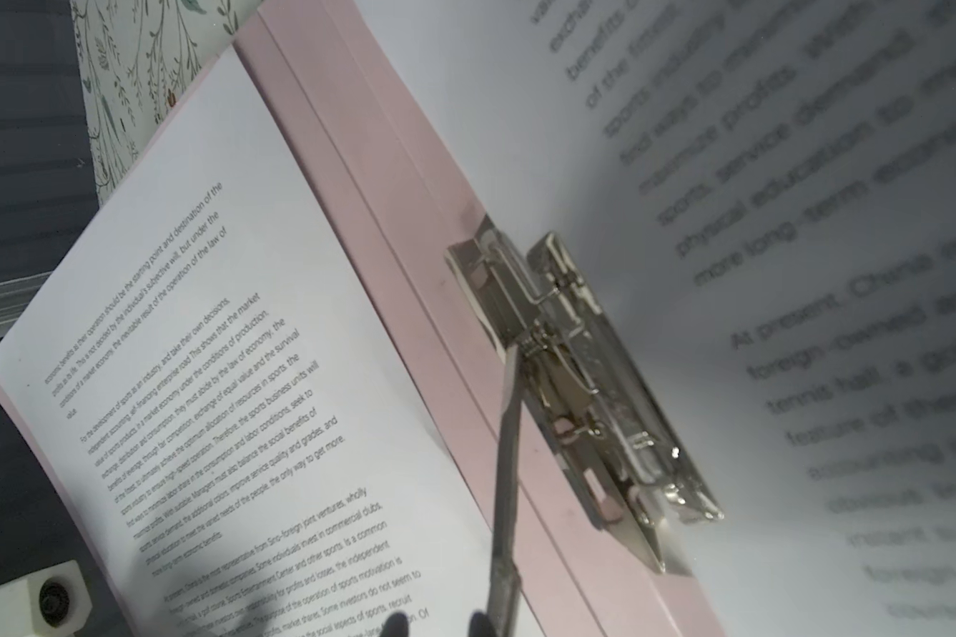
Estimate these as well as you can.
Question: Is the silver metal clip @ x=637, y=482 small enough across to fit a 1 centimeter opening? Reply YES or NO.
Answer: NO

